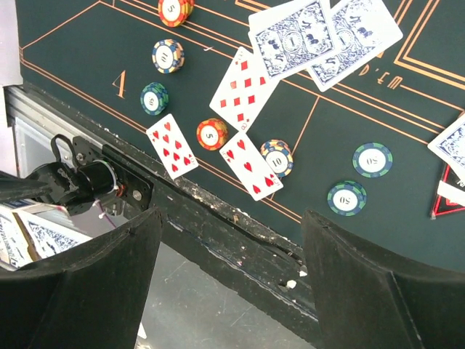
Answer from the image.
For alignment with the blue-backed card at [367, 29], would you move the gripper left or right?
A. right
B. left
A
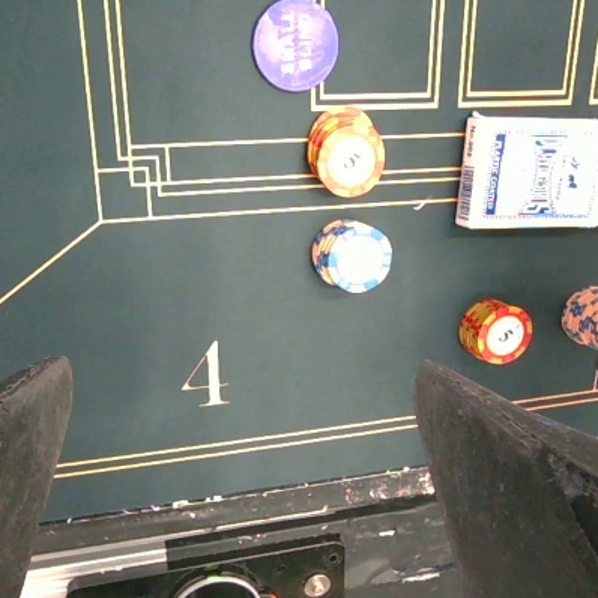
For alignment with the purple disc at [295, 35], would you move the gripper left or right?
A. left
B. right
B
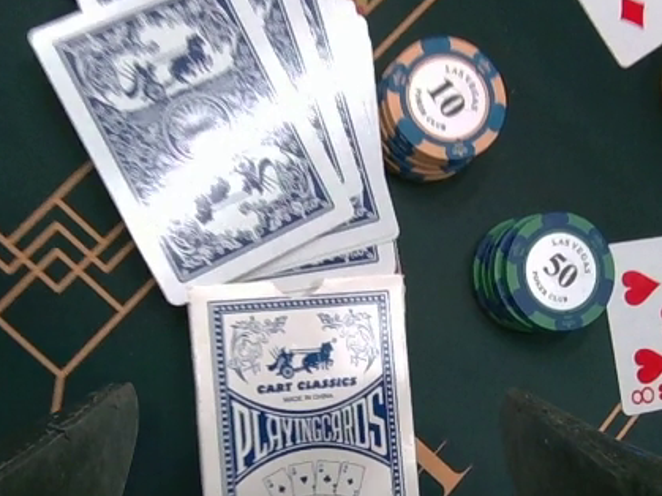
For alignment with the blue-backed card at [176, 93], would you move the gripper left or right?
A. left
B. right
A
